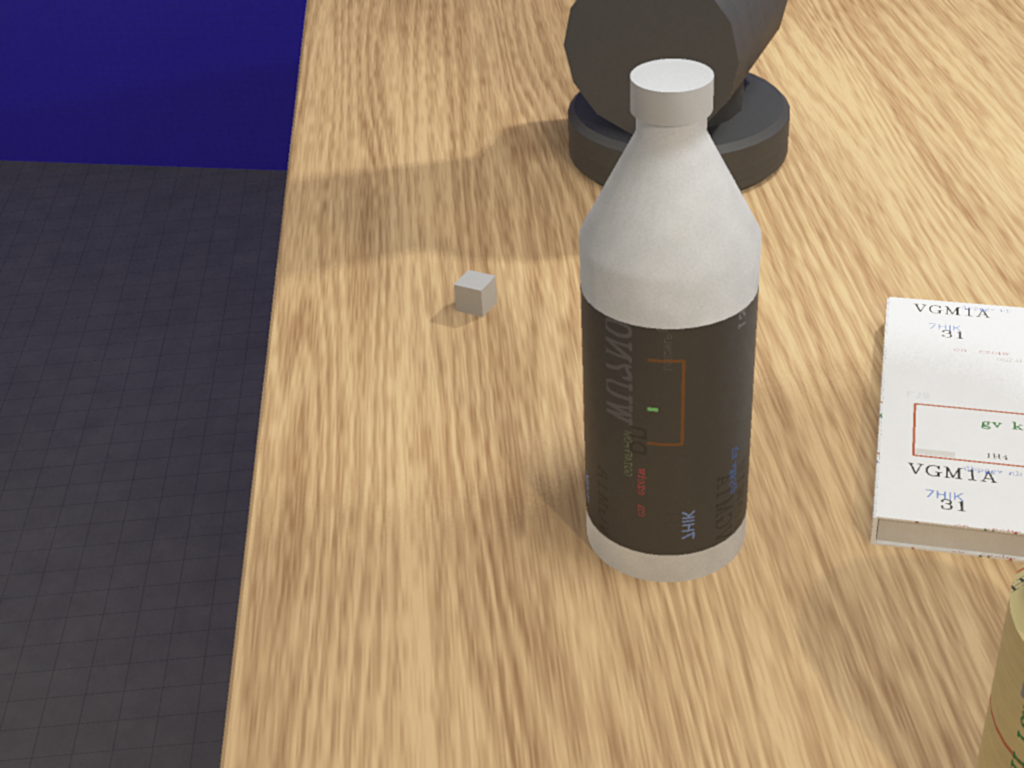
**what is distance of the cube at pixel (475, 293) to the camera**
794 mm

**camera to the surface at (637, 303) distance pls**
545 mm

**Tell me the distance between the camera and the bottle at pixel (668, 339).**
550 mm

